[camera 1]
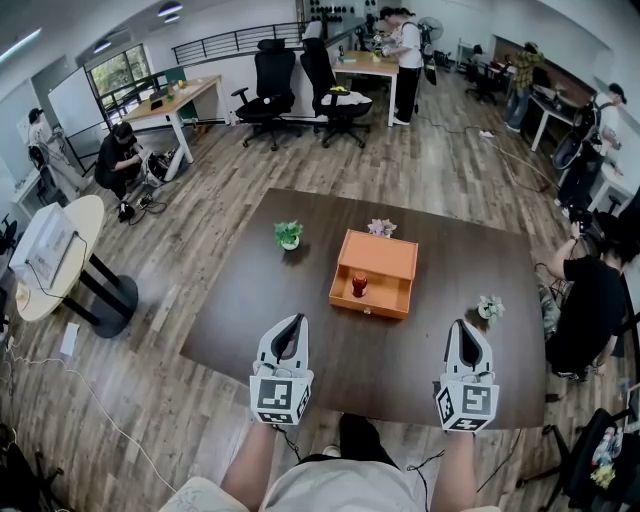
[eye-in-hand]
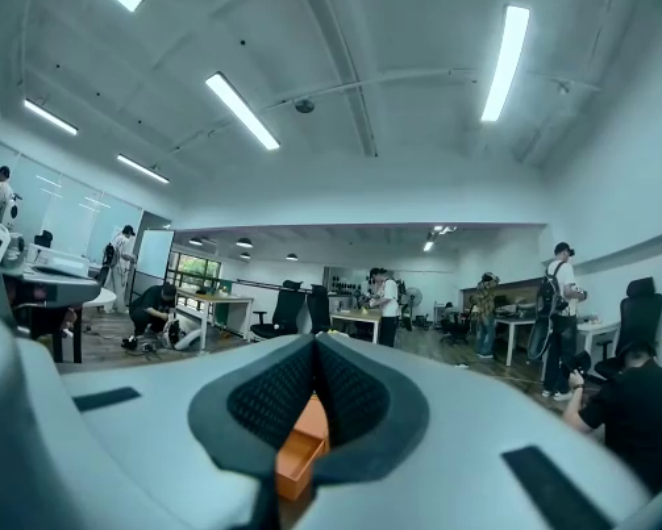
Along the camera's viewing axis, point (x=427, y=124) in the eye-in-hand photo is 231 cm out.
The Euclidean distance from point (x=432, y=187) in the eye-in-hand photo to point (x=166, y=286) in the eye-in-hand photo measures 413 cm.
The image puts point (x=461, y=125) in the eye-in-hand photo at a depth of 218 cm.
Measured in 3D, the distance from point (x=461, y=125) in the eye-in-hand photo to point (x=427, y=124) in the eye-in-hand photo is 52 cm.
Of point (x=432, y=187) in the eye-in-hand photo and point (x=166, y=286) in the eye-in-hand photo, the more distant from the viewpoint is point (x=432, y=187) in the eye-in-hand photo.
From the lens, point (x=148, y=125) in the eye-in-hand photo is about 238 cm away.
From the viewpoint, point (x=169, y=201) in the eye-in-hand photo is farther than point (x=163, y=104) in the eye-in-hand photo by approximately 217 cm.
